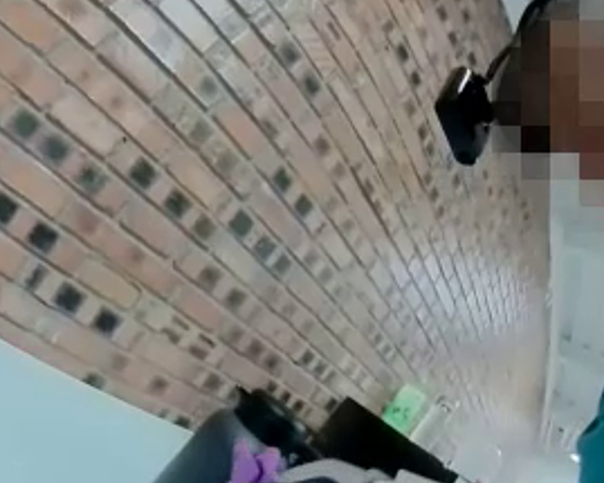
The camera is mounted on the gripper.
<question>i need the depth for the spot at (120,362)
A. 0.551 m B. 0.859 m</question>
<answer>A. 0.551 m</answer>
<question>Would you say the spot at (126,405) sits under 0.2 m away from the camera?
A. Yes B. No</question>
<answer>B. No</answer>
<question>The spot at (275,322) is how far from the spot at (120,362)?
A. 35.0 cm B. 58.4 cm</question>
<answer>A. 35.0 cm</answer>
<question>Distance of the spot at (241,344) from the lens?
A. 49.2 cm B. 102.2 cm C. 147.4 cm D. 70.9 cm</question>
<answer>D. 70.9 cm</answer>
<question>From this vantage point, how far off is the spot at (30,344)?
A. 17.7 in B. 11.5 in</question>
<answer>A. 17.7 in</answer>
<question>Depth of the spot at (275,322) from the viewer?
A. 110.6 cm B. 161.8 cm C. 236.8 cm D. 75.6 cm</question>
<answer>D. 75.6 cm</answer>
